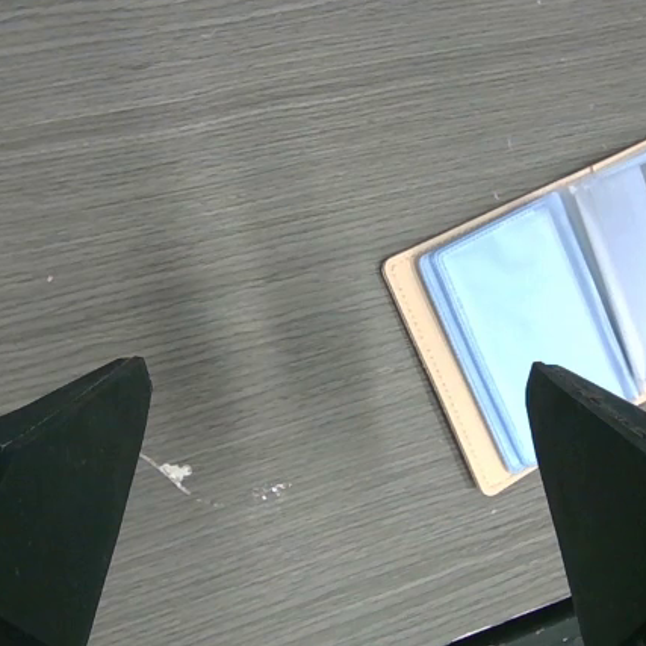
the card holder @ (590, 280) distance (gripper tips) (cm): 16.4
